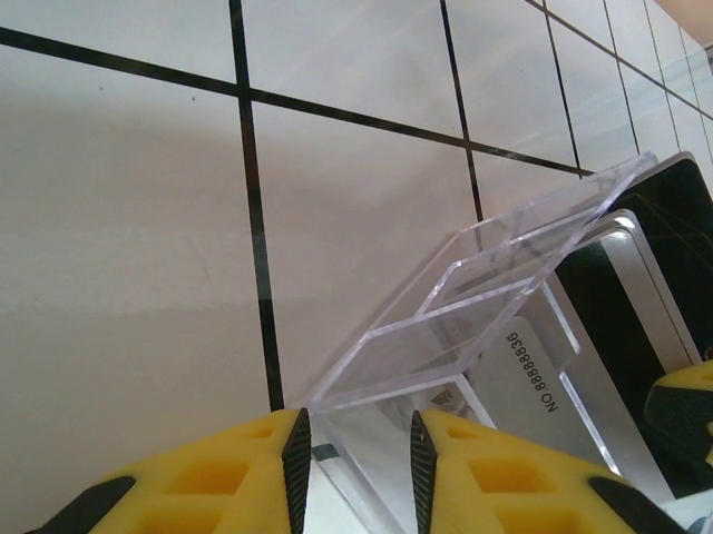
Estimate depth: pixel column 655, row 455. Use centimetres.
about 12.0 cm
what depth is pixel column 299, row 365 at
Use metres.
about 0.119 m
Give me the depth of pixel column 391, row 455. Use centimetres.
about 11.6 cm
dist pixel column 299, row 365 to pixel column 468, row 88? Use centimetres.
about 14.5 cm
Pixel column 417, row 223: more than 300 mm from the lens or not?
no
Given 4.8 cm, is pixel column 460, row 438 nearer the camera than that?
no
